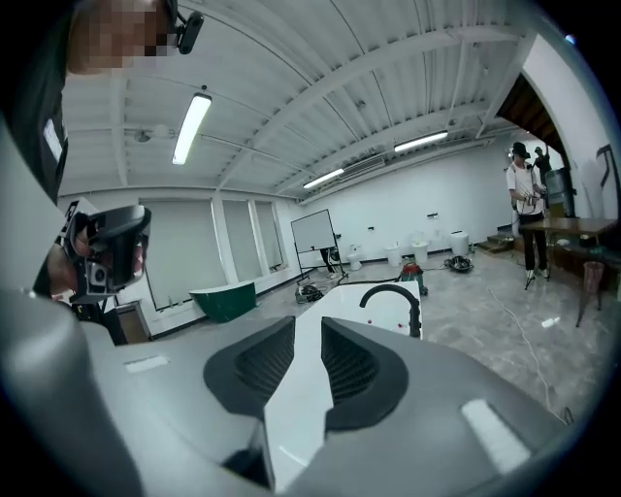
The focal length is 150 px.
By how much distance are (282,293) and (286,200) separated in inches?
127.18

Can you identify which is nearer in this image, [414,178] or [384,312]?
[384,312]

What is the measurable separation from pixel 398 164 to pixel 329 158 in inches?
77.04

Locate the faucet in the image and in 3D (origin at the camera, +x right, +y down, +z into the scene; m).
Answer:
[414, 314], at (0.360, 0.229, 0.403)

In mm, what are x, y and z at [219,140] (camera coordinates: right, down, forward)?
(-1331, -1606, 1754)

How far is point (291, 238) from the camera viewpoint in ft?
16.465

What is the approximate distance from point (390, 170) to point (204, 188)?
4870 millimetres

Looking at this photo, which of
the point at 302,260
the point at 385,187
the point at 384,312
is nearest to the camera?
the point at 384,312

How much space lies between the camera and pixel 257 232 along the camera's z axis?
13.234 ft

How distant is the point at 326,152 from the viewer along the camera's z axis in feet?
10.052

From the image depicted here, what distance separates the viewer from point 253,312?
272.3 centimetres

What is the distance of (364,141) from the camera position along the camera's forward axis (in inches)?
104.45

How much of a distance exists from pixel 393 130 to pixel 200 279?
515.4 cm

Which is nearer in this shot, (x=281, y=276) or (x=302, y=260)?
(x=281, y=276)

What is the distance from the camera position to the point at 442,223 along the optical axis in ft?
10.365

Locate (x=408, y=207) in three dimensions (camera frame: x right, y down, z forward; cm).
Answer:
(290.4, -110.4, 364.9)

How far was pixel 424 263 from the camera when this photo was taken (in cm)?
297.6

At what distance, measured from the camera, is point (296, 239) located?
165.31 inches
